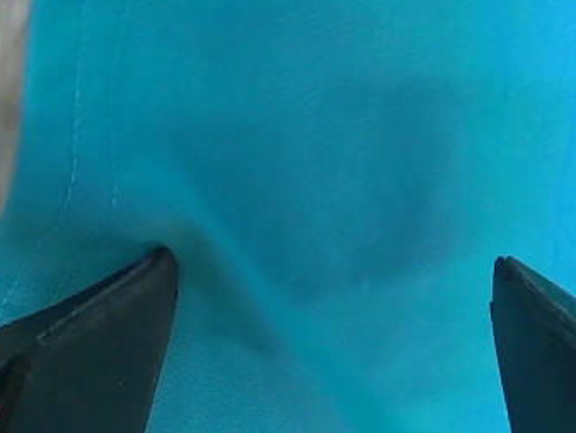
Euclidean distance, fingertips → the teal cloth at (379,33)? Give it in cm. -> 5.6 centimeters
